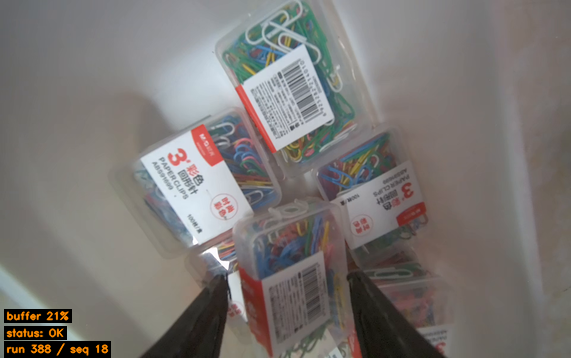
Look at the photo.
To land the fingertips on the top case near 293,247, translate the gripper 0 cm to the right, 2 cm up and 0 cm forward.
